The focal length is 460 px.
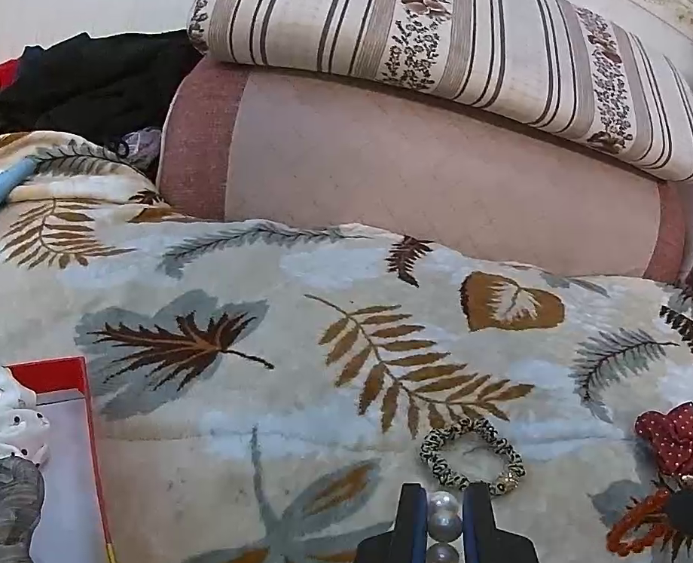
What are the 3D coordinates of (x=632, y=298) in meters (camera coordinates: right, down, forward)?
(0.389, 0.009, 0.553)

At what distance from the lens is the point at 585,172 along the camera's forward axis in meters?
0.578

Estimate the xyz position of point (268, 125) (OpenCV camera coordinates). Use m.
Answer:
(-0.099, -0.188, 0.532)

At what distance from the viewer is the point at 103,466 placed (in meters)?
0.207

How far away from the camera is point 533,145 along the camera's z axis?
0.563 m

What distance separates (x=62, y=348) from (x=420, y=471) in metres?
0.254

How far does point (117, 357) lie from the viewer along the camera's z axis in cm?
28.2

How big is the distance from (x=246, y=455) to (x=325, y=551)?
6.7cm

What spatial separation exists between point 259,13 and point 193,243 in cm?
26.3

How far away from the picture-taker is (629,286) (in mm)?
579

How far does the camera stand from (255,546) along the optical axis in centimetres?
18.6

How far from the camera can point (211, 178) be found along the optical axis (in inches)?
21.31

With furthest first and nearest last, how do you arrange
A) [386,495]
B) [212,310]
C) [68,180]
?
[68,180]
[212,310]
[386,495]

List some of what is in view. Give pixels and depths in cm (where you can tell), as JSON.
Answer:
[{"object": "leaf-print blanket", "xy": [298, 400], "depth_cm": 27.4}, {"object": "red-rimmed white tray", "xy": [95, 475], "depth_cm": 17.8}, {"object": "white pearl bead bracelet", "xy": [441, 555]}]

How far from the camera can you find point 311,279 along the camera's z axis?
0.420 meters

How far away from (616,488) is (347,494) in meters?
0.184

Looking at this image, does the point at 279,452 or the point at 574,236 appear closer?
the point at 279,452
